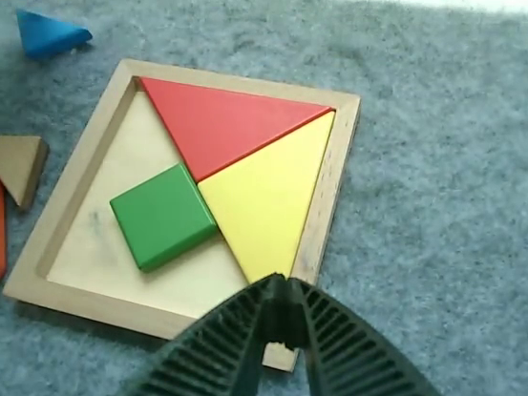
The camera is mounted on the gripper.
Question: Between the yellow triangle at pixel (268, 210) and the blue triangle at pixel (49, 34), which is further from where the shot was taken? Use a full sentence.
Answer: Of the pair the blue triangle at pixel (49, 34) and the yellow triangle at pixel (268, 210), the one farther out is the blue triangle.

Question: From the yellow triangle at pixel (268, 210), how far is the square wooden tray at pixel (344, 148)? Use a full sentence.
Answer: The straight-line distance between the yellow triangle at pixel (268, 210) and the square wooden tray at pixel (344, 148) is 42 mm.

Question: Not the length, the width: how wide is the green square at pixel (162, 216)? Use a full sentence.
Answer: The green square at pixel (162, 216) has a width of 34 mm.

